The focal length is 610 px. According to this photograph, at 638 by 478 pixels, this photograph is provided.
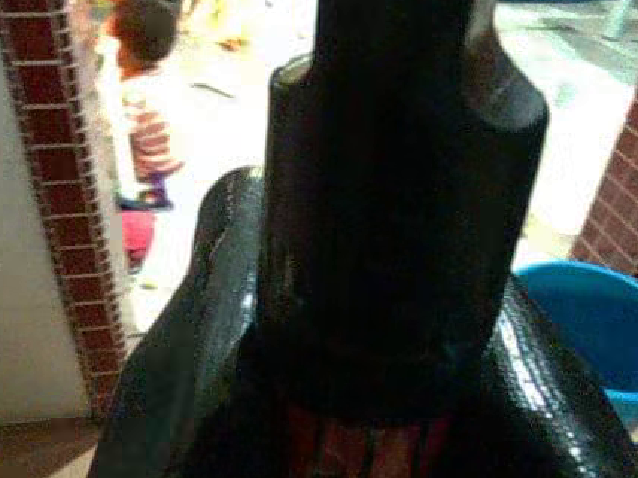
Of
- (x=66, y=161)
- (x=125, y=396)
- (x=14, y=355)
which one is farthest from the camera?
(x=14, y=355)

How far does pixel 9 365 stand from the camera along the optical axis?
2.782ft

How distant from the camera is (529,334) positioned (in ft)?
0.209

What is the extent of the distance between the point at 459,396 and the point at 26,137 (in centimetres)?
68.0

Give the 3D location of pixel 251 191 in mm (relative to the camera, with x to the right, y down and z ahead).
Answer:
(-9, -6, 81)

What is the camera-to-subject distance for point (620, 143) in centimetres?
99.8

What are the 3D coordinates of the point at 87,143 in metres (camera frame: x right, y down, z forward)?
(-0.260, -0.106, 0.660)

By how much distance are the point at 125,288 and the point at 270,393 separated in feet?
2.840

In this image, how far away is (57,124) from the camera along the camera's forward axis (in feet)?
2.084

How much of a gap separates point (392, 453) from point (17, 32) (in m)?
0.631

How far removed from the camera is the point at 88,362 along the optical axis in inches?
33.95

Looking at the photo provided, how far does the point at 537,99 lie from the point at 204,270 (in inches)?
1.57

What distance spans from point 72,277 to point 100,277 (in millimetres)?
35

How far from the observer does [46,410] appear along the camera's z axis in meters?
0.914

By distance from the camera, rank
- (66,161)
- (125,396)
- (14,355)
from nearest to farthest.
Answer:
1. (125,396)
2. (66,161)
3. (14,355)

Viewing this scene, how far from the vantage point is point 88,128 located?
65.5 centimetres

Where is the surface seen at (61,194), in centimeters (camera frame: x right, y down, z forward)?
(-30.2, -5.2, 69.2)

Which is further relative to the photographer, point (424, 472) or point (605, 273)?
point (605, 273)

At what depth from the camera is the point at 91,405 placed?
0.922 metres

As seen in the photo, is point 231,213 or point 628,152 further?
point 628,152

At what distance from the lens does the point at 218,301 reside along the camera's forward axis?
0.063m

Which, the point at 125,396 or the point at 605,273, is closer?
the point at 125,396

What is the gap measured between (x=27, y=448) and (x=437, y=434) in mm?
990
